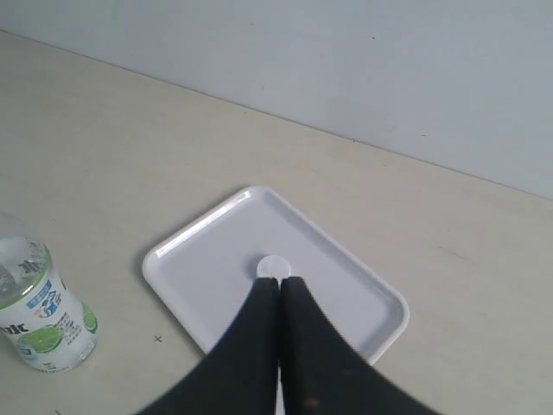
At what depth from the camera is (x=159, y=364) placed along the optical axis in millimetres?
429

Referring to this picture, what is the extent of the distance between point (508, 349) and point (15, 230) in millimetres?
473

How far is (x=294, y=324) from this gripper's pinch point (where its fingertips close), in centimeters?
3.1

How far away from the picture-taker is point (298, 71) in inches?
24.92

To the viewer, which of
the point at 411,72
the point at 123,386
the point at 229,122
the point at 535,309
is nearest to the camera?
the point at 123,386

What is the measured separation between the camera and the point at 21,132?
667 mm

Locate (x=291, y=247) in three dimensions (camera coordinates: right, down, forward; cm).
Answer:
(2.0, 7.1, 52.6)

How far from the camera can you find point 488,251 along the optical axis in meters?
0.528

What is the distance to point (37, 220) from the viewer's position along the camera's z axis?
54.9cm

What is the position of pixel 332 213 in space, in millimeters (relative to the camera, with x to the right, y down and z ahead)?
(76, 31, 567)

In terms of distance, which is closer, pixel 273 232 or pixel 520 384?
pixel 520 384

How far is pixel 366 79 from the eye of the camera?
59.0 centimetres

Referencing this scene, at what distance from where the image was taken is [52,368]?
40.1 cm

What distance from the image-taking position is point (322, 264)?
0.510 metres

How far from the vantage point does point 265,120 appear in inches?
27.67

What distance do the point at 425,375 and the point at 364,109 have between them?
36.3cm

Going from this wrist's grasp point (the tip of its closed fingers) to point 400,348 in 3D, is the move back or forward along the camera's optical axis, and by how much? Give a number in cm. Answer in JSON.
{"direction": "forward", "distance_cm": 32.3}

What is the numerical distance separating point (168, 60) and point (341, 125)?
32.6 cm

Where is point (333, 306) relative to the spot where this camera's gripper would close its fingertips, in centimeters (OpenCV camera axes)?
(6.3, 9.5, 35.4)

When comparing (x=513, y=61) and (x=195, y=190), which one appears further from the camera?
(x=195, y=190)

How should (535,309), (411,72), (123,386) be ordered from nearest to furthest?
(123,386), (535,309), (411,72)

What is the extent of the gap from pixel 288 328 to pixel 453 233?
509 mm

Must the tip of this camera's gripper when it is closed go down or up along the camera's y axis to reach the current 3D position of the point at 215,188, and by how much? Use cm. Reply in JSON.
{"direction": "up", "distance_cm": 3.6}

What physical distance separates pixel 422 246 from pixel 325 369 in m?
0.492

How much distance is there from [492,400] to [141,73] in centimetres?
73.3

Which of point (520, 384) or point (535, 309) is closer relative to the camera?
point (520, 384)

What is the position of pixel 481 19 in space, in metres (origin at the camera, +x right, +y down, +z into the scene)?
(0.226, -0.187, 0.471)
